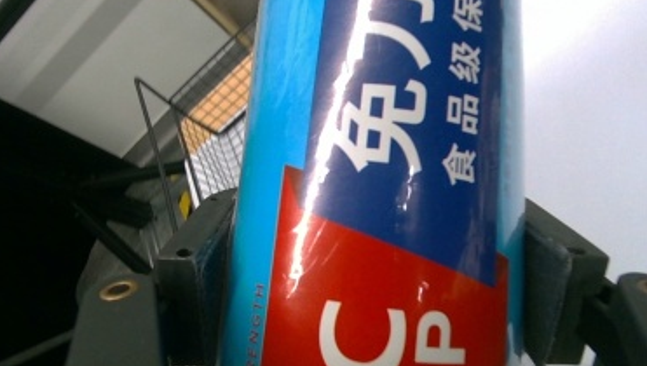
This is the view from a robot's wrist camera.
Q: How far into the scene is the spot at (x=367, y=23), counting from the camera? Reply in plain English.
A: The spot at (x=367, y=23) appears at a camera distance of 2.6 inches.
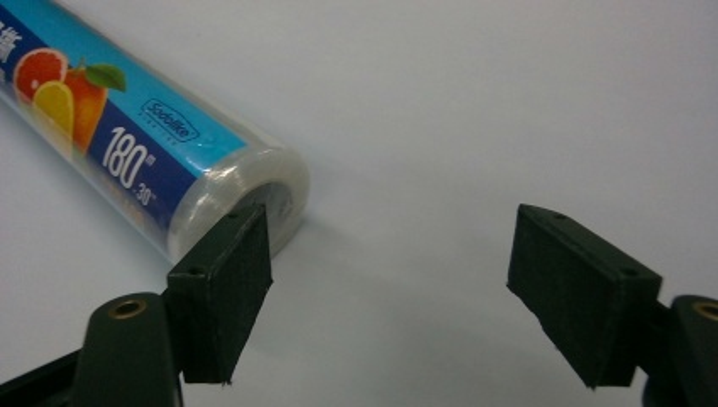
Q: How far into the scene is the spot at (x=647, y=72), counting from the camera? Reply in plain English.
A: The spot at (x=647, y=72) appears at a camera distance of 9.1 inches.
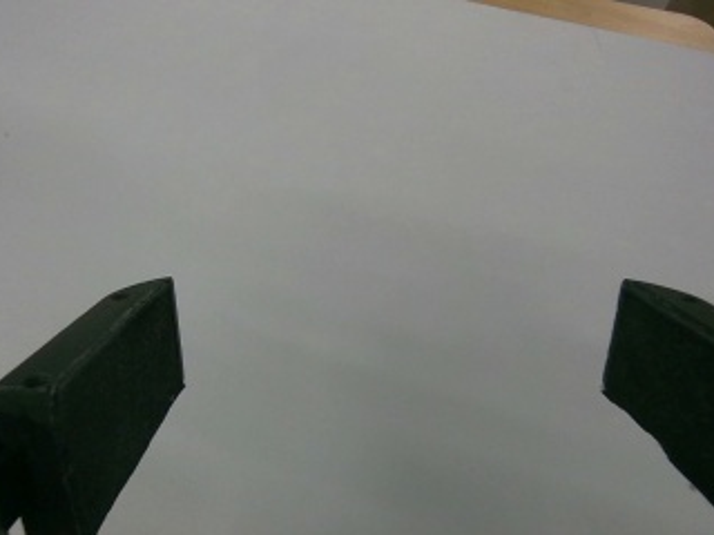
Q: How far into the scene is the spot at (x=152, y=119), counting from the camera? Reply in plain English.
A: The spot at (x=152, y=119) appears at a camera distance of 8.8 inches.
